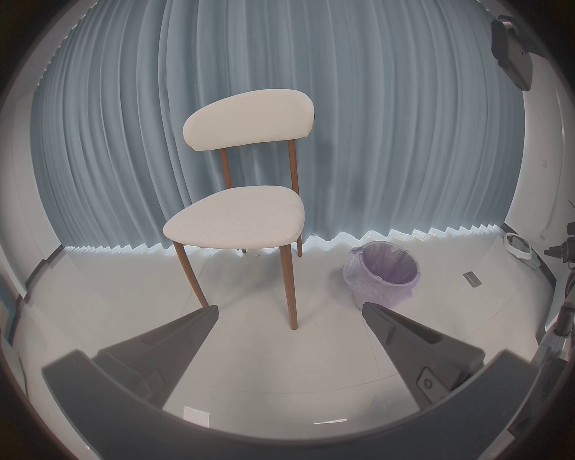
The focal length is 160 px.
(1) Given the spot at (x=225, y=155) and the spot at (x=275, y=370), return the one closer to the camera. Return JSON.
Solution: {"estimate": "spot at (x=275, y=370)"}
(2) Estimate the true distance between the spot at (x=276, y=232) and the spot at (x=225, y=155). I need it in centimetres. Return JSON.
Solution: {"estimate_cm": 48.8}
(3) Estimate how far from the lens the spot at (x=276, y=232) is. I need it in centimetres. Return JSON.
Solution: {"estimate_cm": 32.1}
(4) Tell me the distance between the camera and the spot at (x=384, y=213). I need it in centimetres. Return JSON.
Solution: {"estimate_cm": 87.5}
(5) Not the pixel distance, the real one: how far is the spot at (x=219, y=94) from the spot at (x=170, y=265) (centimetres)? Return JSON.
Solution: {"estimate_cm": 96.6}
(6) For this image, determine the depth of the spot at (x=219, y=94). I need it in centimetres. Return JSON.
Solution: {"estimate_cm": 51.4}
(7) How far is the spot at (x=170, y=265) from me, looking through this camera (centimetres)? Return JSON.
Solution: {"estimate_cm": 80.4}
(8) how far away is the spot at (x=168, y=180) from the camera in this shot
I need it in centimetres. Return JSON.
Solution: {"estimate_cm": 69.8}
